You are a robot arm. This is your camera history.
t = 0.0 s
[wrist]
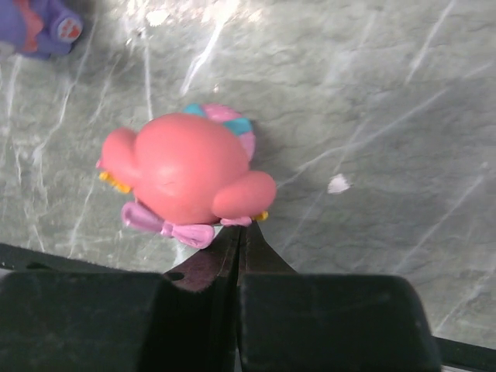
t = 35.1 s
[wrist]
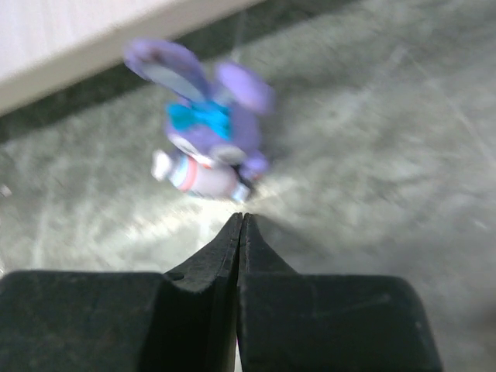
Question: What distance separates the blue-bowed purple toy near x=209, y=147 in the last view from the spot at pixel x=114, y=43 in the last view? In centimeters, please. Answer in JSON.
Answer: {"result_cm": 5.2}

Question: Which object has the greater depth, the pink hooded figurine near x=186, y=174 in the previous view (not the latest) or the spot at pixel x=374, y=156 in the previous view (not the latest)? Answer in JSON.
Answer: {"result": "spot at pixel x=374, y=156 in the previous view (not the latest)"}

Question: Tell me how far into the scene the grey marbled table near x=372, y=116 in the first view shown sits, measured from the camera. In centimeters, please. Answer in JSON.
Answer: {"result_cm": 12.6}

